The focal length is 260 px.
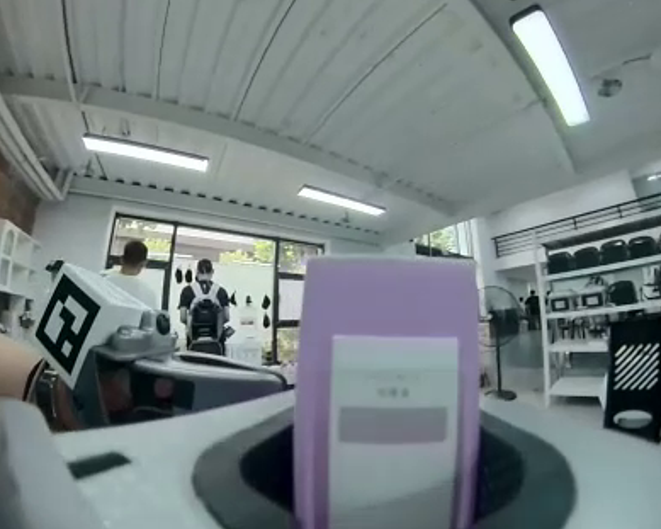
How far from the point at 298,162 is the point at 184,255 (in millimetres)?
2384

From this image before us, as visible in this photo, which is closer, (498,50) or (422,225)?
(498,50)

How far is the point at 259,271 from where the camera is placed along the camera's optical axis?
4.328m

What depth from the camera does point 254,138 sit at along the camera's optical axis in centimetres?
229.6

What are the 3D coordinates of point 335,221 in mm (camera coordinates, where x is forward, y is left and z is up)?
(4734, -80, 784)

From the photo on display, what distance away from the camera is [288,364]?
165.25 inches

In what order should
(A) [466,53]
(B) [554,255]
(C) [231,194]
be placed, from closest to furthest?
(A) [466,53]
(B) [554,255]
(C) [231,194]

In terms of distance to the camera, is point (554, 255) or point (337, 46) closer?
point (337, 46)

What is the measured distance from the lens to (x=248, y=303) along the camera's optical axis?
3853 millimetres

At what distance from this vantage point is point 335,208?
13.588 ft

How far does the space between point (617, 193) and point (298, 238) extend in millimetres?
7889

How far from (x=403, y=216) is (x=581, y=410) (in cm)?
378.8

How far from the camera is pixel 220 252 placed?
4.056 metres

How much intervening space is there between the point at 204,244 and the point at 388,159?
2.995 m

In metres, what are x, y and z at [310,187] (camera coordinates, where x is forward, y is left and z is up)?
(2.794, 0.238, 0.835)

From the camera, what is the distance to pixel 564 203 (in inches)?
201.76

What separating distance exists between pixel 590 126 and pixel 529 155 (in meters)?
0.773

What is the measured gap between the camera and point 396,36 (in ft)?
4.352

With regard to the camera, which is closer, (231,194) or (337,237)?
(231,194)

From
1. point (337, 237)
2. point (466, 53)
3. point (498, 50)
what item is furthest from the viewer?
point (337, 237)

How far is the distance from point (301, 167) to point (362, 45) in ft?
4.951

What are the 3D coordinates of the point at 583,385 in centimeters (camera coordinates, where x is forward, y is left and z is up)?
(173.8, -260.1, -132.9)

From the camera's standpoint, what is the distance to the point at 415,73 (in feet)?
5.262
